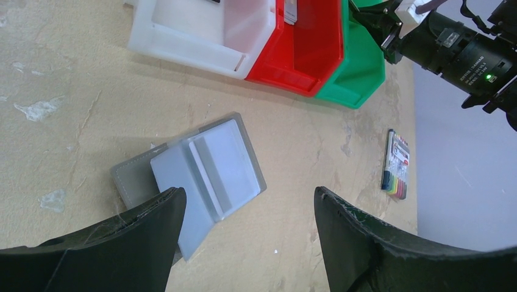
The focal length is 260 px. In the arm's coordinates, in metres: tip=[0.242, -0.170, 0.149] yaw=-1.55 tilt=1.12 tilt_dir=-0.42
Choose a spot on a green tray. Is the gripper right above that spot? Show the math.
Green tray: at (358, 77)
Where the gripper would land: (158, 187)
Gap right in the picture ~ 0.294 m
Gap up in the picture ~ 0.174 m
Picture right, in the arm's axes = (cos(yaw), sin(yaw)) = (cos(-1.55), sin(-1.55)) = (0.021, -1.000)
Picture up, in the arm's axes = (-sin(yaw), cos(yaw)) = (1.000, 0.021)
Move = gap right * picture right + gap up * picture up = 0.294 * (0.021, -1.000) + 0.174 * (1.000, 0.021) = (0.180, -0.290) m
New position = tip + move = (0.242, -0.170) + (0.180, -0.290) = (0.422, -0.460) m
Distance to move = sqrt(0.180**2 + (-0.290)**2) = 0.341 m
Lined up (within 0.02 m)? 0.341 >= 0.02, so no
